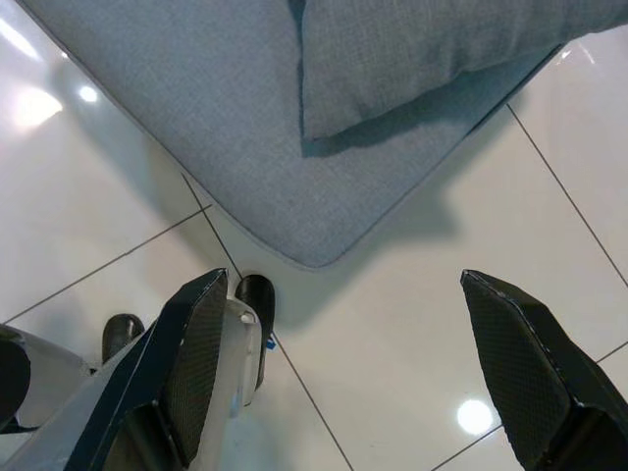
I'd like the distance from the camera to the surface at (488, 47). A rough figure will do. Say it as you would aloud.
two hundred forty-four millimetres
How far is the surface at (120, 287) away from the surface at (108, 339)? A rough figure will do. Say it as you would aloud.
eighty-seven millimetres
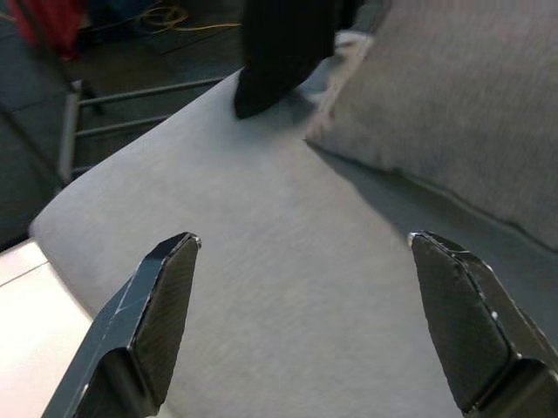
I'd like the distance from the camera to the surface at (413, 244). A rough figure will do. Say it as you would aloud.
one hundred thirteen millimetres
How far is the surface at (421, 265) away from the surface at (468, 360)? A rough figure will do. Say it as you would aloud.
thirty-three millimetres
